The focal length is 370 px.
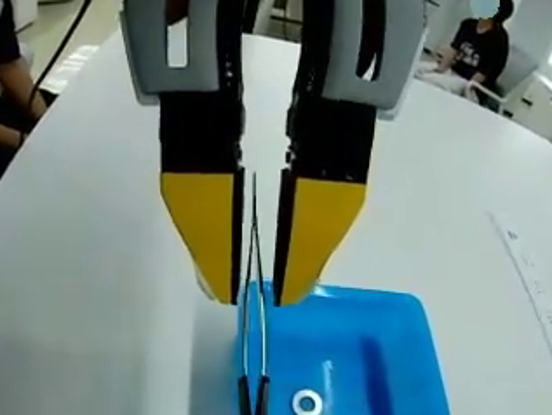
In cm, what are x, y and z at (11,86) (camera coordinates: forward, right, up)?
(69.8, -63.3, 32.3)

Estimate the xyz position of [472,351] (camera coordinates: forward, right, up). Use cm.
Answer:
(27.3, 17.6, -12.0)

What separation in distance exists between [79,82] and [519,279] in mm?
608

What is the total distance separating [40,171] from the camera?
29.6cm

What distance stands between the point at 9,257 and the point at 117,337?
0.372ft

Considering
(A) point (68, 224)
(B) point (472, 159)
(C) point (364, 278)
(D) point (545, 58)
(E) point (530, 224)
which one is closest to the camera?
(A) point (68, 224)

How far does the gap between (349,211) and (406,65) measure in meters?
0.046

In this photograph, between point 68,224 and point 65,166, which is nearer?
point 68,224

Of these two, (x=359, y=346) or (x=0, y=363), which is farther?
(x=359, y=346)

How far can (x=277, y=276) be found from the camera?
0.383ft

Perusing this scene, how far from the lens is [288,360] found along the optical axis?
0.227 metres

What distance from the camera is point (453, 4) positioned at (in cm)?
342.6

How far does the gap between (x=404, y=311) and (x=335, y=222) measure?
152 millimetres

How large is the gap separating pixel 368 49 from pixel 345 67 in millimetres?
11

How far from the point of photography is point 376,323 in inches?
9.46

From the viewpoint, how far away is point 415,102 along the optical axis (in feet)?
2.141

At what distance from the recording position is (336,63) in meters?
0.094

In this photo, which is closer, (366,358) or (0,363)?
(0,363)

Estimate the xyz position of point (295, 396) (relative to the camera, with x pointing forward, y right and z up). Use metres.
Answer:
(0.207, 0.013, -0.116)

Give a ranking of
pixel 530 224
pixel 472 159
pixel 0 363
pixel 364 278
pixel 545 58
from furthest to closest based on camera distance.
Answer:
pixel 545 58 > pixel 472 159 > pixel 530 224 > pixel 364 278 > pixel 0 363

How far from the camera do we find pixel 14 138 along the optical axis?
61.9cm

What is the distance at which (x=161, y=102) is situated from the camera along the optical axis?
0.311 feet

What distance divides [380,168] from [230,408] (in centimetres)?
33.0
